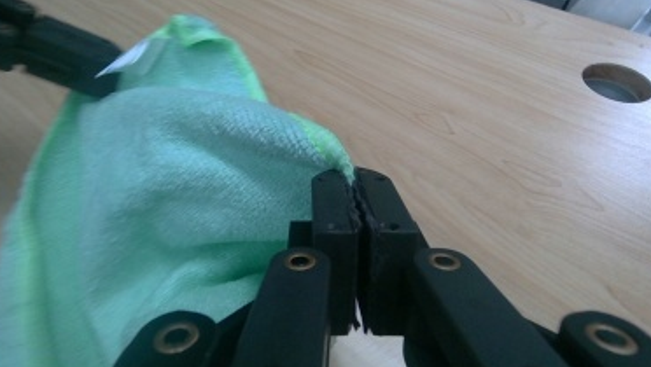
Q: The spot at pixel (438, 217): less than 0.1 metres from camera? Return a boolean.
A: False
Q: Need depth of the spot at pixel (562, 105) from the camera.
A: Approx. 0.285 metres
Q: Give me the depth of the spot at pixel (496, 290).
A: Approx. 0.064 metres
